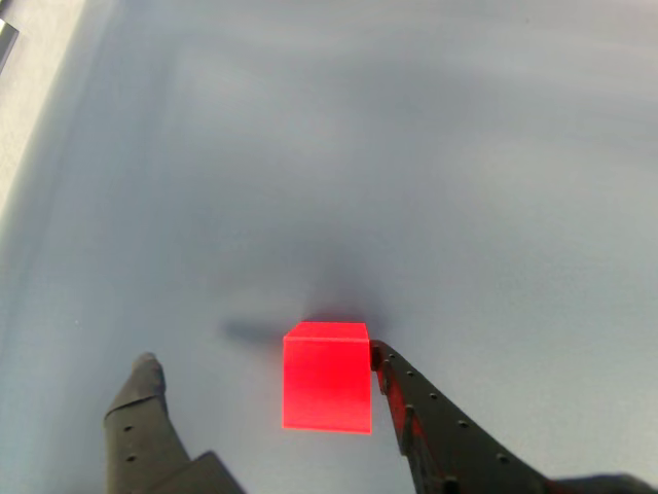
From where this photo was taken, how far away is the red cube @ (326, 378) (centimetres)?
about 10.2 cm
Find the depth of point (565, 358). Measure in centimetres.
about 13.4 cm
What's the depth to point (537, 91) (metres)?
about 0.136 m
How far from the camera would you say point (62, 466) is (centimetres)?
about 13.7 cm
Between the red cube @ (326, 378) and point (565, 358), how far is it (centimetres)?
about 13.3 cm
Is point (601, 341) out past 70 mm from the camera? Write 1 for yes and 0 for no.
1
